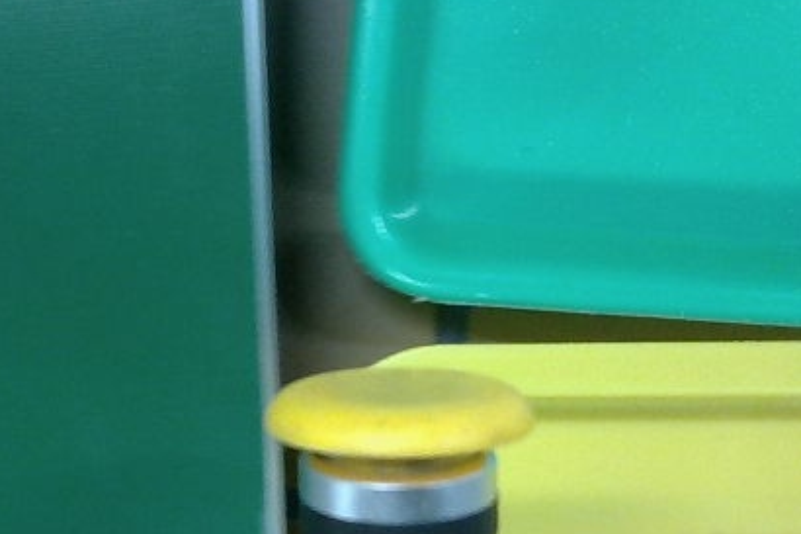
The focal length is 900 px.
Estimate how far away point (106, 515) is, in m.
0.210
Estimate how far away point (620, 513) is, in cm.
27.5
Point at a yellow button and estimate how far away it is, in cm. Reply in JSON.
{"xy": [348, 413], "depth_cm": 12.5}
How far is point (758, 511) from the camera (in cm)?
27.3
